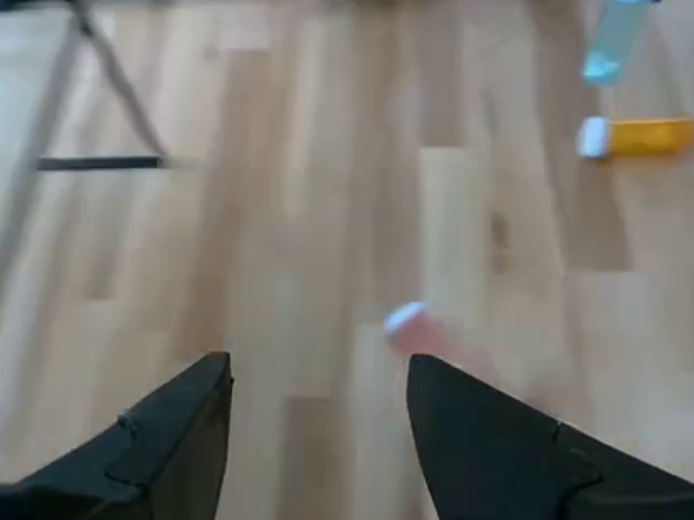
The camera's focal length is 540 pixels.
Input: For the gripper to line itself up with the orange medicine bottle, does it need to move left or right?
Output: right
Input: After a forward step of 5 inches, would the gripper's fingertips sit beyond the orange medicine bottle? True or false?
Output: false
